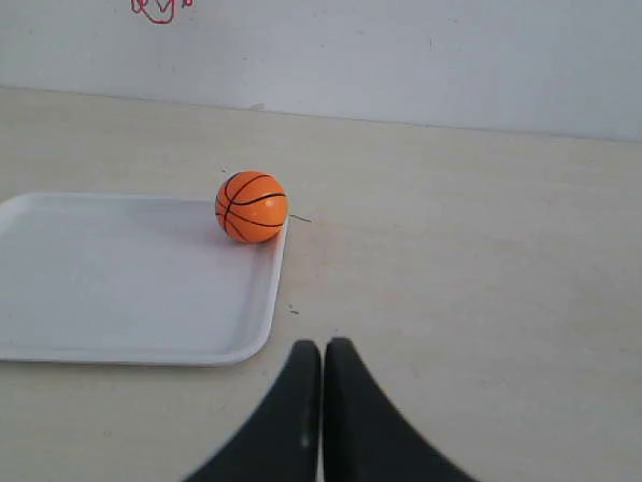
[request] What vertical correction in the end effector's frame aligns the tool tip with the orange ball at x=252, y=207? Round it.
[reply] down by 0.05 meters
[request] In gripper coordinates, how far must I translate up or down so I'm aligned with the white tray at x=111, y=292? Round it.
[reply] down by 0.11 meters
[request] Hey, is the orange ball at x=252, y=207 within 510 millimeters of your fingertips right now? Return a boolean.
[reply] true
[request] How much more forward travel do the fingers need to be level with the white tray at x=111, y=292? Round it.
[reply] 0.26 meters
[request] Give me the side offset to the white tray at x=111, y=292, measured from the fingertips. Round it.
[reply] left by 0.16 meters
